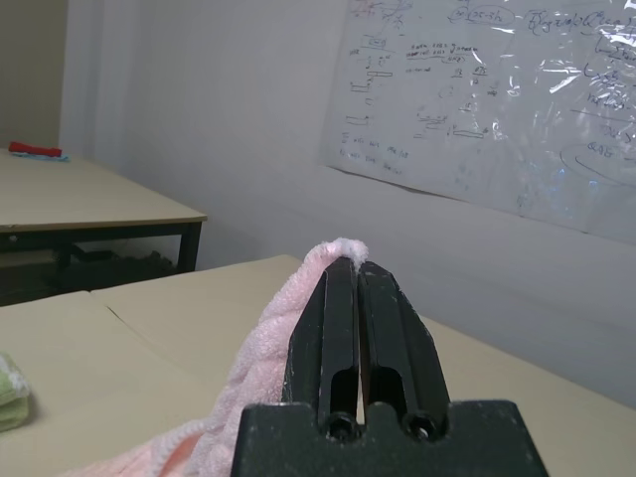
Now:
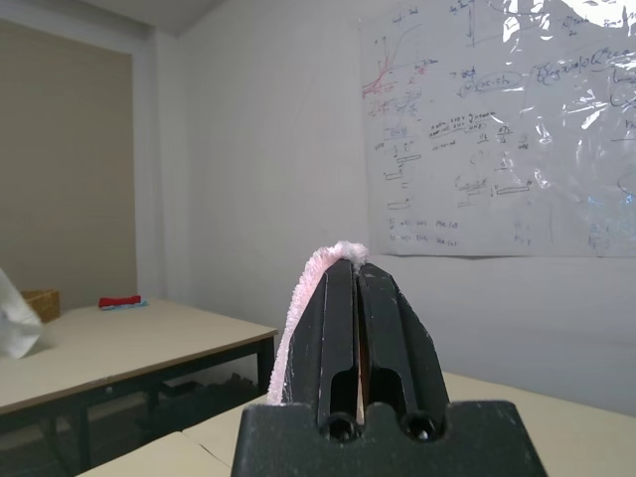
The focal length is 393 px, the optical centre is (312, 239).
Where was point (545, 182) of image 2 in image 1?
[499, 134]
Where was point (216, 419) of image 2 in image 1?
[129, 289]
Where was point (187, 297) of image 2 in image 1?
[115, 164]
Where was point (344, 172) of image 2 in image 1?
[310, 70]
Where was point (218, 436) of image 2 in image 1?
[127, 303]
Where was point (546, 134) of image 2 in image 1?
[516, 87]
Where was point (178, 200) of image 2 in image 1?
[120, 53]
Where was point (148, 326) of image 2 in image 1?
[67, 183]
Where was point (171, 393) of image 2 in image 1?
[84, 258]
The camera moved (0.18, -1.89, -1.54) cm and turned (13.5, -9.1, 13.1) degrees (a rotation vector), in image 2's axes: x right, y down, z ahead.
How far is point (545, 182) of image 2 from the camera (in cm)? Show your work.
Match in image 1: (499, 134)
Lens distortion: small
Without the rotation = (499, 134) rotated by (-13.5, 9.1, -13.1) degrees = (550, 176)
Shift in y = 176 - 182 = -6 px, too small to triangulate
Estimated depth ~ 115.2 cm
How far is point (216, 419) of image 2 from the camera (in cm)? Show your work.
Match in image 1: (129, 289)
Lens distortion: small
Without the rotation = (129, 289) rotated by (-13.5, 9.1, -13.1) degrees = (217, 416)
Shift in y = 416 - 419 = -3 px, too small to triangulate
Estimated depth ~ 81.1 cm
